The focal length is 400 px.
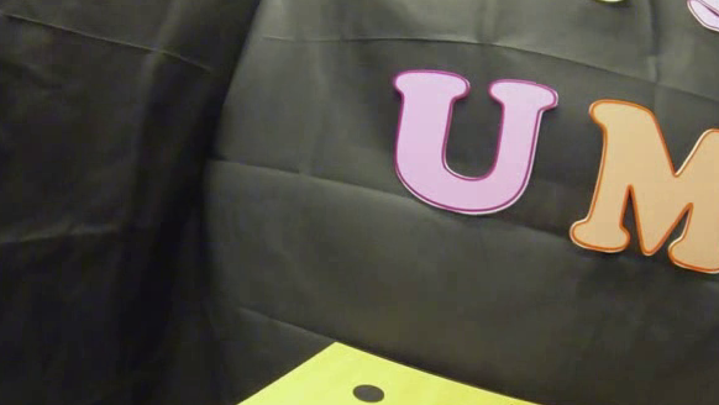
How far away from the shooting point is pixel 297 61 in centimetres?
93.9

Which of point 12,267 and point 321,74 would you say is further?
point 321,74

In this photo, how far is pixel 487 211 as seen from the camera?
2.370ft

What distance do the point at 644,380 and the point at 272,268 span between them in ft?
2.927

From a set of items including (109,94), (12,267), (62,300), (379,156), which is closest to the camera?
(12,267)

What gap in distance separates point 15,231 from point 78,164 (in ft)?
0.588

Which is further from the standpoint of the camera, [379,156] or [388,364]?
[379,156]

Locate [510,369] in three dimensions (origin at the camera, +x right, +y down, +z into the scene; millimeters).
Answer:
(315, 373, 683)

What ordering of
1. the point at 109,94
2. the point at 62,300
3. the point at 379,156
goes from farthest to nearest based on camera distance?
the point at 379,156 > the point at 109,94 > the point at 62,300

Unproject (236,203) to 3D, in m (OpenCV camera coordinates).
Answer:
(-0.300, -0.003, 0.928)

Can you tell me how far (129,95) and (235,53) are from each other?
0.399 m

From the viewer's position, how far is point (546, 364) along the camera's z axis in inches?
25.92

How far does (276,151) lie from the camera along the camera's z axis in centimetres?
92.0

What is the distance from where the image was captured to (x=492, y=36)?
2.489 feet

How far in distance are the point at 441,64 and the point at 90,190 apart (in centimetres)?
75.8

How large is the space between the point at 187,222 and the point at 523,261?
2.434ft

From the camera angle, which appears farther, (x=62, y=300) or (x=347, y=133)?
(x=347, y=133)

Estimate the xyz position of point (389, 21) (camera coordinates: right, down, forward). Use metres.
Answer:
(0.078, -0.503, 0.857)

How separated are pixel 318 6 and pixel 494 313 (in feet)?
3.122

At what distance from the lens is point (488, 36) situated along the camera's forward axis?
76.2 cm

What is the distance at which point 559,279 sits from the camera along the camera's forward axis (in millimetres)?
660

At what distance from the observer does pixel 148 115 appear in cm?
71.4

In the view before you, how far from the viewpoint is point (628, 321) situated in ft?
1.987
